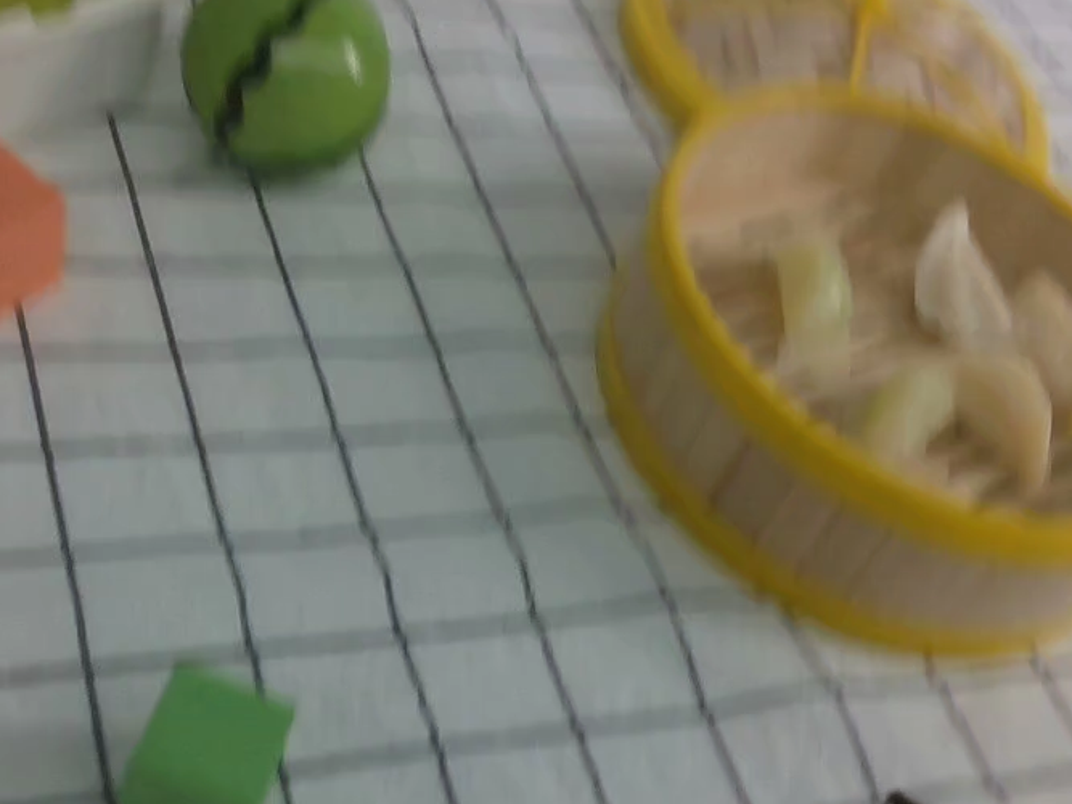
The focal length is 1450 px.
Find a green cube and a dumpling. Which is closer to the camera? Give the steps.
Green cube: pixel (203, 766), depth ≈ 38.7 cm
Dumpling: pixel (1053, 332), depth ≈ 57.0 cm
Comparison: 38.7 < 57.0
Closer to the camera: green cube
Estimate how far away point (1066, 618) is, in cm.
54.5
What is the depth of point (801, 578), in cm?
52.2
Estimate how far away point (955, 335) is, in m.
0.566
